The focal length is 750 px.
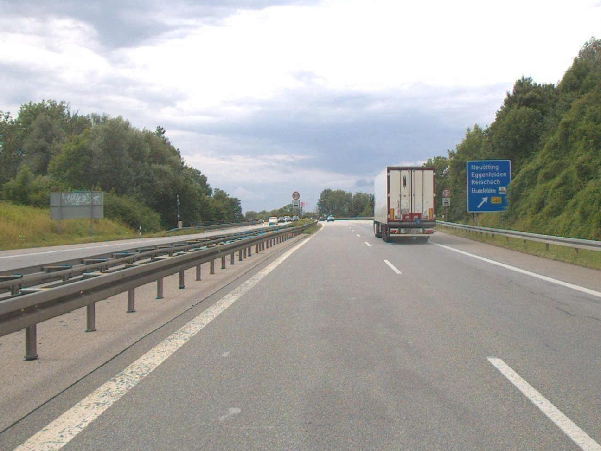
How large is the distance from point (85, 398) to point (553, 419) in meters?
3.78

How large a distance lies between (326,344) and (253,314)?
2894 millimetres

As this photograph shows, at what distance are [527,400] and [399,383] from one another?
1.17m

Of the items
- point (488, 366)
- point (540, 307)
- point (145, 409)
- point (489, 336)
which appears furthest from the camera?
point (540, 307)

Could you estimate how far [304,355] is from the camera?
8.26 metres

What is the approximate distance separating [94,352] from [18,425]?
2909 mm

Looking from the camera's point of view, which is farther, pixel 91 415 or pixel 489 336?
pixel 489 336

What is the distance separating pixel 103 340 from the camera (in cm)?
941

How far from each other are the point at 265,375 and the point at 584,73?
6915 cm

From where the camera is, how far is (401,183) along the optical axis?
38.6 m

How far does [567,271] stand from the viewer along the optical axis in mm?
20990

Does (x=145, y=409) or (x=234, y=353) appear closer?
(x=145, y=409)

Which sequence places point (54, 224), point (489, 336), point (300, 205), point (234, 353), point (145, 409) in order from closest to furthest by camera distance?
point (145, 409) → point (234, 353) → point (489, 336) → point (54, 224) → point (300, 205)

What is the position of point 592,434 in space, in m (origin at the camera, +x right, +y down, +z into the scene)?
(2.08, 1.42, 5.25)

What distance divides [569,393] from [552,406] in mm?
488

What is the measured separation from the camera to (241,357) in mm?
8158

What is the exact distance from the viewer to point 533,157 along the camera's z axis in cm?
5831

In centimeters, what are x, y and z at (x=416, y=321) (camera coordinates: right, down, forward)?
(172, 136, 1105)

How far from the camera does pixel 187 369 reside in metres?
7.62

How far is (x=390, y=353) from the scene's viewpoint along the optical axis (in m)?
8.40

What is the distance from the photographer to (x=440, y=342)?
9.11 m

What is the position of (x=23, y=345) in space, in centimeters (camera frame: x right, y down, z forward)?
(-340, 141, 950)
